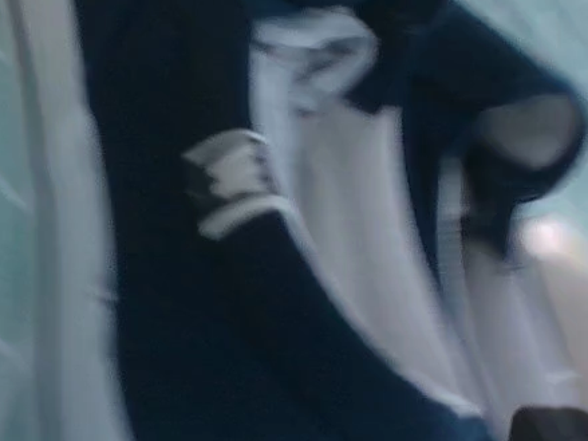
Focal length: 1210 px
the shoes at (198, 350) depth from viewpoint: 0.231 metres
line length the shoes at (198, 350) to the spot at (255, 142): 0.042 metres
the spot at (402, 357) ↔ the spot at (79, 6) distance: 0.114 metres
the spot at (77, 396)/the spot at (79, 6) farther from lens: the spot at (79, 6)
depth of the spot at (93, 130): 0.273 metres
